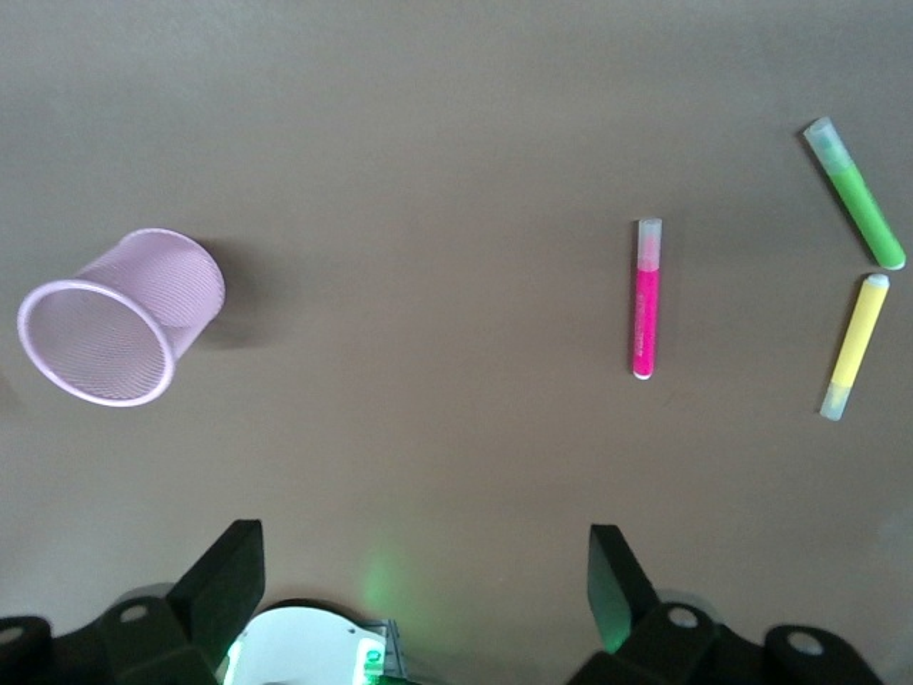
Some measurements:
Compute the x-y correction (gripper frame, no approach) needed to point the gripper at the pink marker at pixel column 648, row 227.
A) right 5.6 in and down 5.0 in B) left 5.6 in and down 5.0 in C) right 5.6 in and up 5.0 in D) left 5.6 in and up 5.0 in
C
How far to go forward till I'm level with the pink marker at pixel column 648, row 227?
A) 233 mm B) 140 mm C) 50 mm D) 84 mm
A
